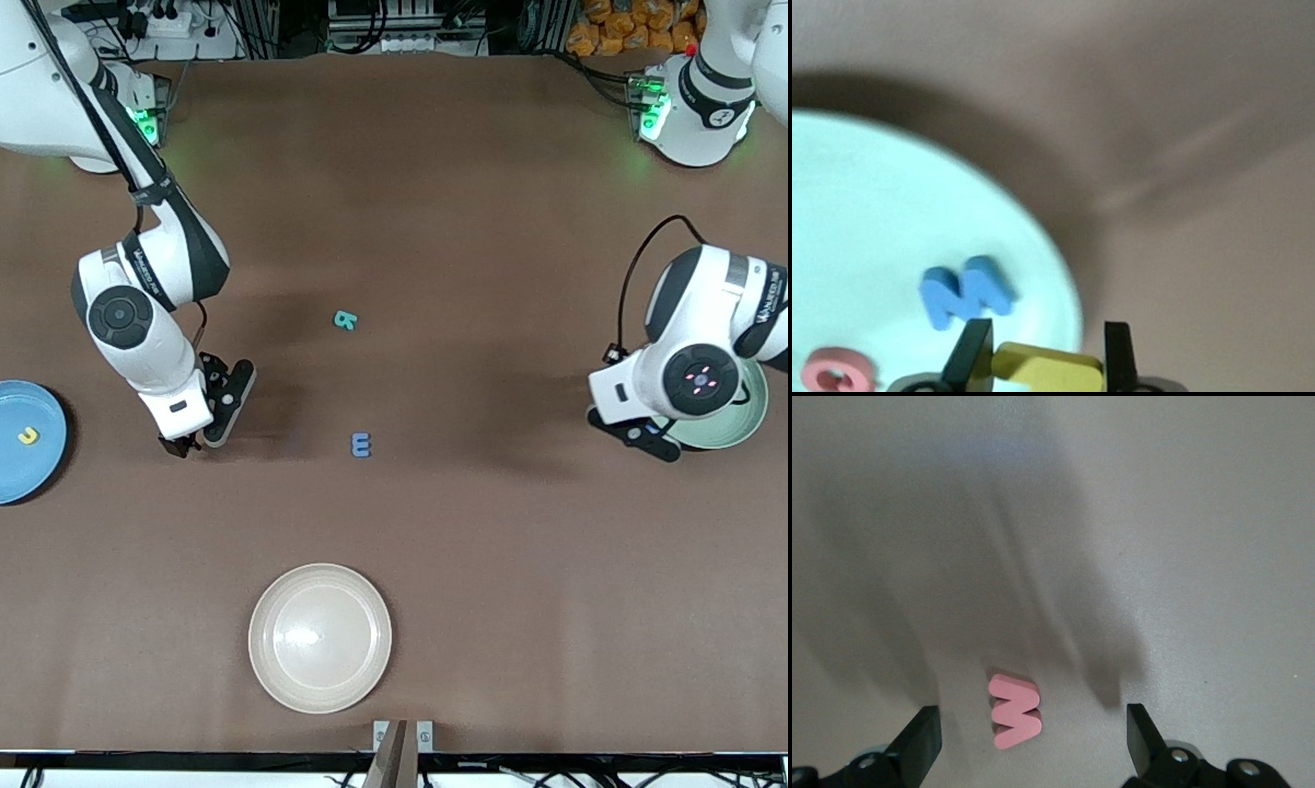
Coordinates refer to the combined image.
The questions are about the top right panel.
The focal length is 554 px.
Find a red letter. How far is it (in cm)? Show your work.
Pixel: (838, 370)
Endpoints: (804, 364), (874, 379)
Size in pixels = sqrt((874 - 804)^2 + (379 - 364)^2) = 72 px
Real size ≈ 3.5 cm
Distance from the camera = focal length * real size / size in pixels = 554 * 3.5 / 72 = 26.9 cm
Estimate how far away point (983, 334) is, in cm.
15.0
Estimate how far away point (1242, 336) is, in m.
0.274
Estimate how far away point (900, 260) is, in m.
0.237
